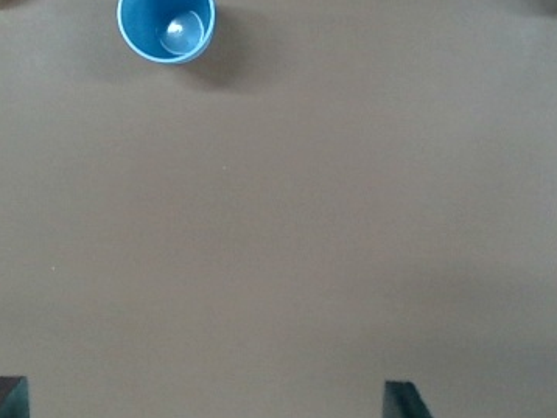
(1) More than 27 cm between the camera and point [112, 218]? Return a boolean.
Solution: true
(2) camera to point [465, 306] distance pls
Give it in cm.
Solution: about 64.1 cm
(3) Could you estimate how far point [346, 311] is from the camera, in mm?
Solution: about 636 mm
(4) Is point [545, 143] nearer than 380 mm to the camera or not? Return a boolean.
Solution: false
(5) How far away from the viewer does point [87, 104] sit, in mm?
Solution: about 590 mm
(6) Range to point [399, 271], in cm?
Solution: about 63.2 cm
